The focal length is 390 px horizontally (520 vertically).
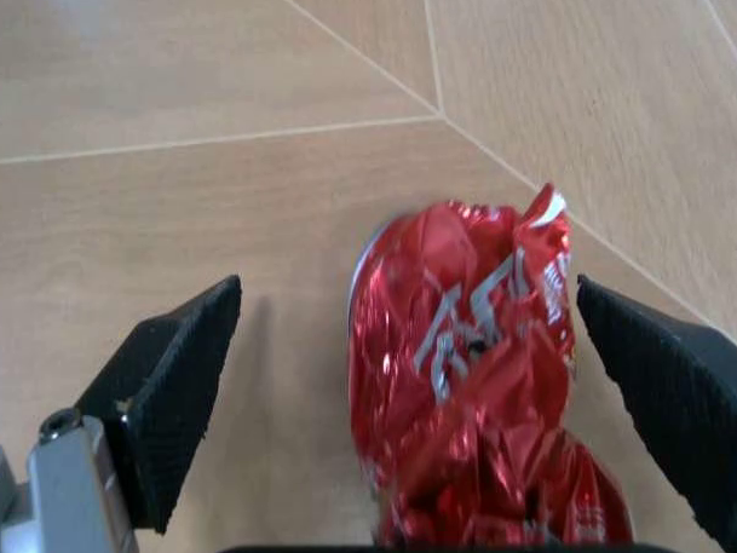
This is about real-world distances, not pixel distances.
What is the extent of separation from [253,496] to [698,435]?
121mm

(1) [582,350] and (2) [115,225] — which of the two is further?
(2) [115,225]

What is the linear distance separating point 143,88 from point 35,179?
6.1 cm

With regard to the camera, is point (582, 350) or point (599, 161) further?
point (599, 161)

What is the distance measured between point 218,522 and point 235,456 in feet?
0.052

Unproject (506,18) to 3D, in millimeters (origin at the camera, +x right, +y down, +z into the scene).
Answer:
(72, -101, 204)

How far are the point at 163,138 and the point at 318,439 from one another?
0.138 metres

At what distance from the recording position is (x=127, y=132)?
0.195 m

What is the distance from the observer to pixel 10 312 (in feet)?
0.530

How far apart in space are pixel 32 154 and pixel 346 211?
0.166 m

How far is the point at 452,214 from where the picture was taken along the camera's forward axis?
0.111m

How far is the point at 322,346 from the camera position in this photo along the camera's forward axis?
14.6 cm

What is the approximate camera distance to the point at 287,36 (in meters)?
0.212

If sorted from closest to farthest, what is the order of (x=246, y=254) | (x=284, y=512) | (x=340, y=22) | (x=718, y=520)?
(x=718, y=520) < (x=284, y=512) < (x=246, y=254) < (x=340, y=22)

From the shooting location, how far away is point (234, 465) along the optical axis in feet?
0.434

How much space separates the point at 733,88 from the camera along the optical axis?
17.5 centimetres

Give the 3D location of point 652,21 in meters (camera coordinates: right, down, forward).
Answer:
(0.142, -0.096, 0.195)

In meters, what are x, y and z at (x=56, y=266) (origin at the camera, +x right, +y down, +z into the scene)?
(-0.137, -0.003, 0.168)

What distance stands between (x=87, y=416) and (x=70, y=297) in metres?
0.121

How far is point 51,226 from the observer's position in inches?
6.95

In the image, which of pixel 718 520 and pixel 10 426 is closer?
pixel 718 520

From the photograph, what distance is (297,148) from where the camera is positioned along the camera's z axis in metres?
0.182

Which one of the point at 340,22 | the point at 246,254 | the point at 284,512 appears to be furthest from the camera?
the point at 340,22
